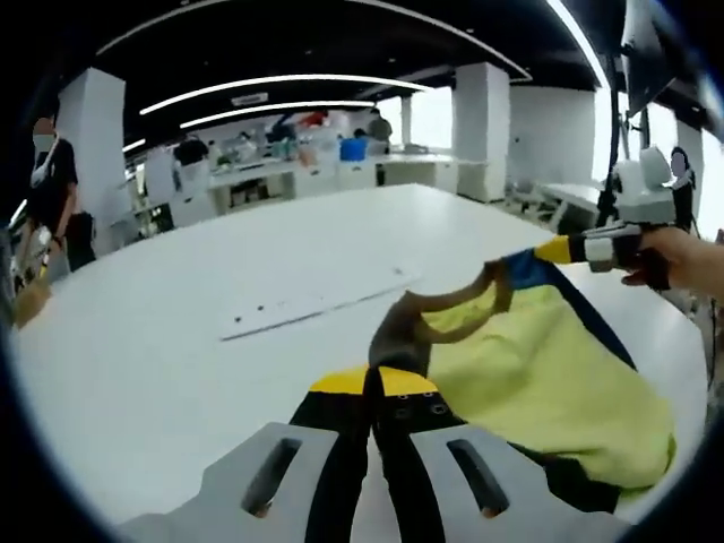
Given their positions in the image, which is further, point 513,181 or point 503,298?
point 513,181

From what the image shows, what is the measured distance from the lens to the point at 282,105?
175.29 inches

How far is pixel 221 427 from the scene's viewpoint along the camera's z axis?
5.41 inches

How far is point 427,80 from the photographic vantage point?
3907 mm

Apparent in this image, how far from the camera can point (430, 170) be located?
2612 mm

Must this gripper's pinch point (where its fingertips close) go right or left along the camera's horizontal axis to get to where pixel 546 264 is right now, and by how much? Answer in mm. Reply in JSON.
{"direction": "right", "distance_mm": 194}

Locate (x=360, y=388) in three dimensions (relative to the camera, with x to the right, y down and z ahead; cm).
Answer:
(-0.5, 4.9, 8.9)

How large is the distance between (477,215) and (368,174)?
1.820 metres

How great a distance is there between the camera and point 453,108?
12.459 ft

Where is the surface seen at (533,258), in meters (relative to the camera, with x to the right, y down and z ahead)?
(0.179, -0.010, 0.222)

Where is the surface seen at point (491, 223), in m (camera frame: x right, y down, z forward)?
(0.311, -0.115, 0.561)

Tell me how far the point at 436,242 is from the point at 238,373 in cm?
39.7

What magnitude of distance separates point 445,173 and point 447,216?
2427mm

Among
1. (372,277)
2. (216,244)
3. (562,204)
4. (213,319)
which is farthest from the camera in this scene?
(562,204)

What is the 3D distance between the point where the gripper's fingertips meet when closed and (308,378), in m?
0.103

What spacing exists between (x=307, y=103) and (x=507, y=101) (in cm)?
444.7

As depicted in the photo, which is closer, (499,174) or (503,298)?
(503,298)

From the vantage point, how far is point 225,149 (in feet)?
13.711

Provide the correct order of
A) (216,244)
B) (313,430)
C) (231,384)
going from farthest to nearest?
1. (216,244)
2. (231,384)
3. (313,430)

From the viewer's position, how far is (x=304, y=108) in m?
4.797

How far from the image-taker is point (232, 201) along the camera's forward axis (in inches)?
148.71

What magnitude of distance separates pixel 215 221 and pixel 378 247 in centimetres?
58.9

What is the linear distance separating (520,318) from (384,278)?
0.202 meters

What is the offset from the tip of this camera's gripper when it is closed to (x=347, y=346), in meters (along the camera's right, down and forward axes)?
(-0.021, 0.029, 0.107)

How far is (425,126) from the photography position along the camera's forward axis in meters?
4.594

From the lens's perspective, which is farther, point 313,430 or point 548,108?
point 548,108

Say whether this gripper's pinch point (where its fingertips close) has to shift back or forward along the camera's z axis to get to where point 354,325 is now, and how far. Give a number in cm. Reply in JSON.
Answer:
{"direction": "forward", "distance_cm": 13.5}
